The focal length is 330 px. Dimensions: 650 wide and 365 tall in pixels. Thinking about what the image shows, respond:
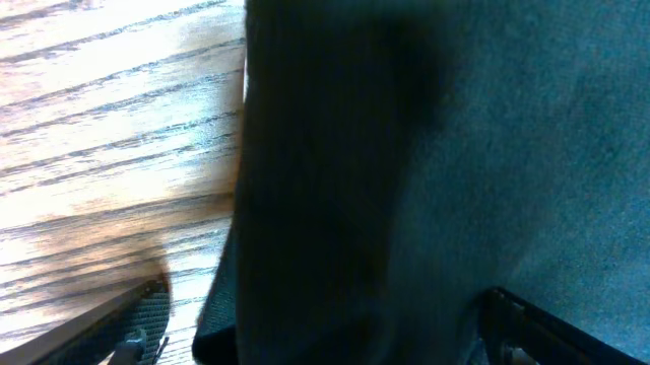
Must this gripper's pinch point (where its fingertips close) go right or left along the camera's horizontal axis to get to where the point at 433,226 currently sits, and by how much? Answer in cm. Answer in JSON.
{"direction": "right", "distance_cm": 3.2}

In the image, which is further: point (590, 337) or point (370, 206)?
point (370, 206)

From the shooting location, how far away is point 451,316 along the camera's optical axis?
0.101m

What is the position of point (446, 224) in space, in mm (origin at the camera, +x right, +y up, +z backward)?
(34, -12, -95)

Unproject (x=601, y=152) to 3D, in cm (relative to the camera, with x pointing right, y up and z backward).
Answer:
(7.8, 0.9, -9.2)

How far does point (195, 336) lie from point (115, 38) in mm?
86

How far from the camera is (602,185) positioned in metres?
0.095

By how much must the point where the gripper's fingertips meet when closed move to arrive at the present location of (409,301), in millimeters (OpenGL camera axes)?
(26, -2, -4)

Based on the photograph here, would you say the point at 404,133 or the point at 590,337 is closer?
the point at 590,337

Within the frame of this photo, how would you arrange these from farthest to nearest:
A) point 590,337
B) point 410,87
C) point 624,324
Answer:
point 624,324
point 410,87
point 590,337

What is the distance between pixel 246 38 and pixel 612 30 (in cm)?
9.3

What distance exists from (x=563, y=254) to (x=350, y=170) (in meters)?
0.071

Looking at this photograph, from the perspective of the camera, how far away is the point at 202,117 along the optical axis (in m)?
0.085

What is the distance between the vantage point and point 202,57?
0.081 m

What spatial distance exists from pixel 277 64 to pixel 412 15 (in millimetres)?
35

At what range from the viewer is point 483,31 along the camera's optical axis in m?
0.082

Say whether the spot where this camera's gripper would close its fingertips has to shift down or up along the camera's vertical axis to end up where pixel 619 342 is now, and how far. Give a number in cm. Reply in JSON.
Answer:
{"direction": "down", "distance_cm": 2.0}

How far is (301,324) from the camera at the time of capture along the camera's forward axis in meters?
0.098

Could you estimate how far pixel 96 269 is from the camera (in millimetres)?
92

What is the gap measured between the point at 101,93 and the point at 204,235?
45 millimetres

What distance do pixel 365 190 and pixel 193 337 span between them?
71 millimetres

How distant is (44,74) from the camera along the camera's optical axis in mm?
77

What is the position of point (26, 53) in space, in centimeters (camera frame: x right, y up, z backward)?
(-7.0, 3.0, -7.6)

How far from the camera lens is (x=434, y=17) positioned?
0.081 meters

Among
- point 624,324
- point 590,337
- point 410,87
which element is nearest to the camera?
point 590,337

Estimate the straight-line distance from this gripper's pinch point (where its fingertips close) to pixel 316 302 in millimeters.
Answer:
3
